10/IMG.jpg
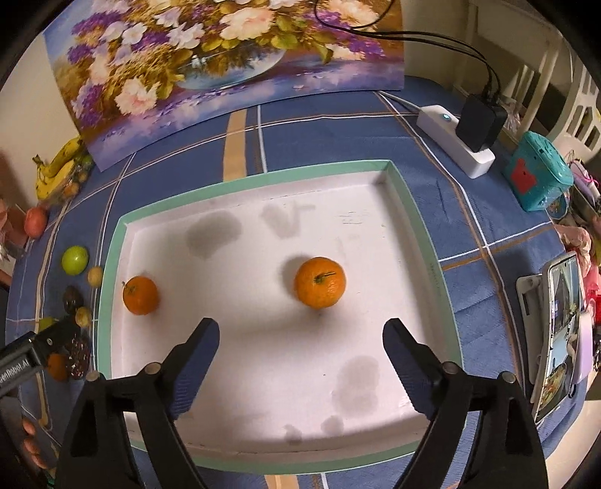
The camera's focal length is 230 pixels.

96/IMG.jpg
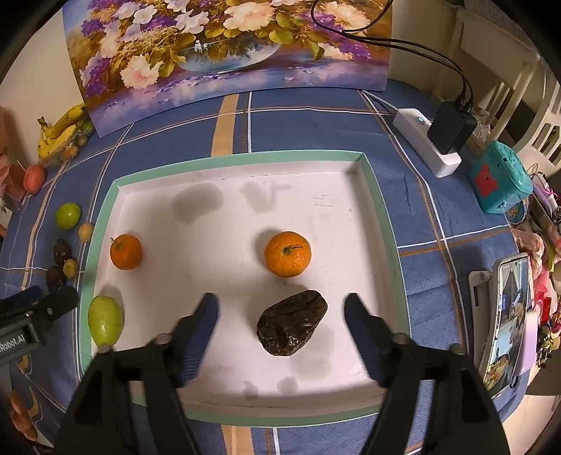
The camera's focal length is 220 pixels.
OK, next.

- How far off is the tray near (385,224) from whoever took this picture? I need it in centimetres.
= 17
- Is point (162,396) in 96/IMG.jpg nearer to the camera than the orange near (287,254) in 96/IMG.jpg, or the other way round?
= point (162,396) in 96/IMG.jpg
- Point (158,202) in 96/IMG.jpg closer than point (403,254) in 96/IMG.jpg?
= no
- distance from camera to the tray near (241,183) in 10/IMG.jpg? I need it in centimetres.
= 20
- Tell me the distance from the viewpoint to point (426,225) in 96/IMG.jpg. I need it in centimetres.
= 19
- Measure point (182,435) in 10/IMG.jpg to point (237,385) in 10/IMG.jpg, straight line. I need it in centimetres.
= 8
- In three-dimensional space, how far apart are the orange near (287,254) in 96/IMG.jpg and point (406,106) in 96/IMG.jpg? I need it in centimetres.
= 37
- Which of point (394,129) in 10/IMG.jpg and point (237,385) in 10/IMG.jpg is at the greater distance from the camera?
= point (394,129) in 10/IMG.jpg
